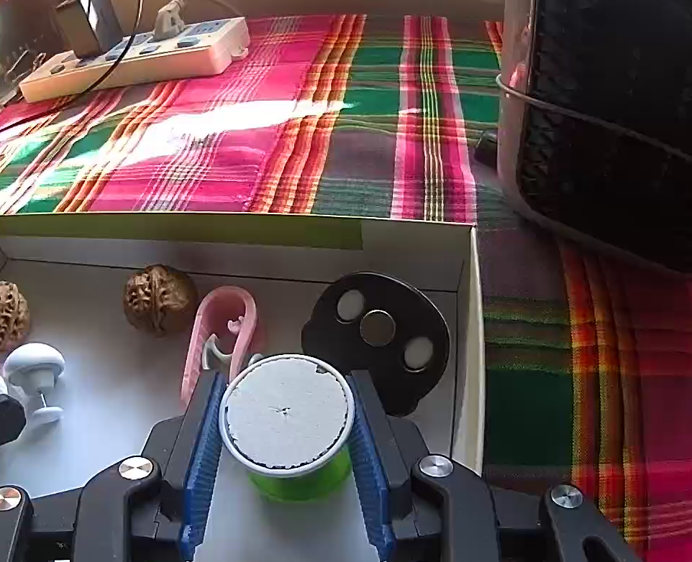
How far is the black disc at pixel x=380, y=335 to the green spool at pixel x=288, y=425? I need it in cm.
3.9
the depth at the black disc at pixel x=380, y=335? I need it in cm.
12.7
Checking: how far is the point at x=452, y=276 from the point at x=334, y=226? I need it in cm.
4.6
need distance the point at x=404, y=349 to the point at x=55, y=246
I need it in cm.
16.7
